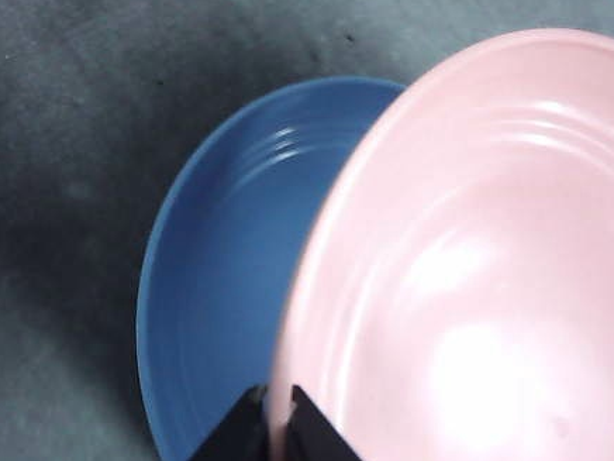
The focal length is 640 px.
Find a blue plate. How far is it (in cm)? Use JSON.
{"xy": [238, 212], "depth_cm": 24.9}
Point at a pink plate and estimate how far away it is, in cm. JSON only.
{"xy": [500, 316], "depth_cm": 15.7}
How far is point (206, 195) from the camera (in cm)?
23.1
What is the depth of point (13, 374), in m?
0.214
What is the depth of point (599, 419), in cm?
17.1
